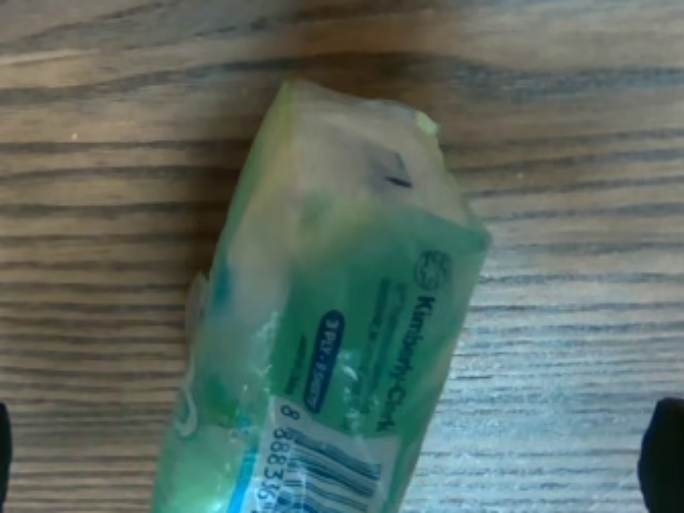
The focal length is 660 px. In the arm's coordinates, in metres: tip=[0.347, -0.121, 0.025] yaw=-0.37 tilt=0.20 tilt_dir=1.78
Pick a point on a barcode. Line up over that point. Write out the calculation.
Barcode: pixel (318, 487)
Where the gripper would land: (310, 428)
Gap right in the image ≈ 0.003 m
Gap up in the image ≈ 0.003 m
Image right, in the arm's axes = (cos(yaw), sin(yaw)) = (cos(-0.37), sin(-0.37)) = (0.932, -0.362)
Image up, in the arm's axes = (-sin(yaw), cos(yaw)) = (0.362, 0.932)
Move = gap right · image right + gap up · image up = 0.003 · (0.932, -0.362) + 0.003 · (0.362, 0.932) = (0.004, 0.002) m
Goal = tip + move = (0.347, -0.121) + (0.004, 0.002) = (0.351, -0.119) m
Distance to move = √(0.004² + 0.002²) = 0.004 m
Lined up to begin with (within 0.02 m)? 0.004 < 0.02, so yes
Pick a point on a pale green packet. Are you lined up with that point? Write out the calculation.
Pale green packet: pixel (353, 241)
Where the gripper would land: (310, 428)
Gap right in the image ≈ 0.007 m
Gap up in the image ≈ 0.036 m
Image right, in the arm's axes = (cos(yaw), sin(yaw)) = (cos(-0.37), sin(-0.37)) = (0.932, -0.362)
Image up, in the arm's axes = (-sin(yaw), cos(yaw)) = (0.362, 0.932)
Move = gap right · image right + gap up · image up = 0.007 · (0.932, -0.362) + 0.036 · (0.362, 0.932) = (0.020, 0.031) m
Goal = tip + move = (0.347, -0.121) + (0.020, 0.031) = (0.367, -0.090) m
Distance to move = √(0.020² + 0.031²) = 0.037 m
Lined up (within 0.02 m)? 0.037 ≥ 0.02, so no
